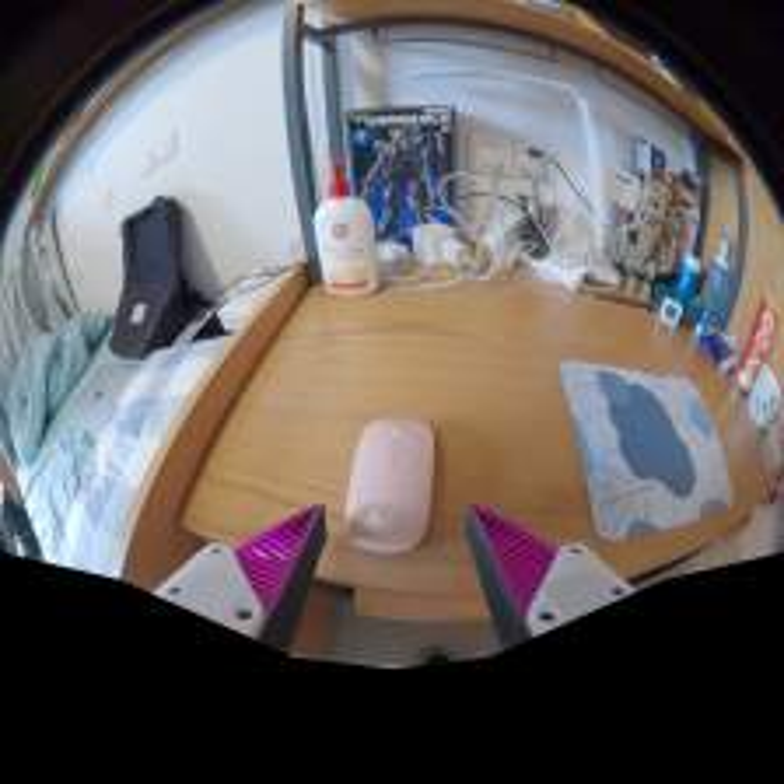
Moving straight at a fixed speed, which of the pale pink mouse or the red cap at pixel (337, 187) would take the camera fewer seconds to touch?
The pale pink mouse.
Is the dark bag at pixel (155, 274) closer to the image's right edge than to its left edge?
No.
